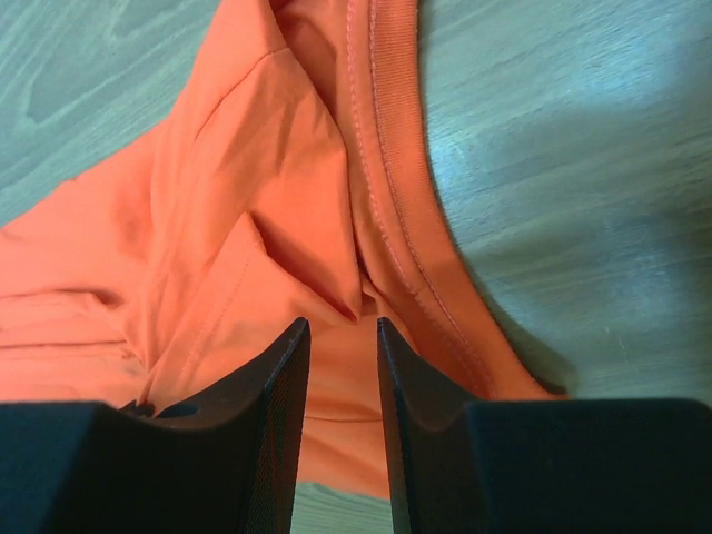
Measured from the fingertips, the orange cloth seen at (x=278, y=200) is 3 in away.
